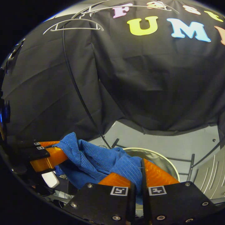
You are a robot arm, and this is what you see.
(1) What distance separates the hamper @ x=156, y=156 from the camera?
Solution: about 40.5 centimeters
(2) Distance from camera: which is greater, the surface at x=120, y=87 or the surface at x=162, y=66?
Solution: the surface at x=120, y=87
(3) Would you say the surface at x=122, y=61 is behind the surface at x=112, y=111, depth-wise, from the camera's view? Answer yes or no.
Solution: no
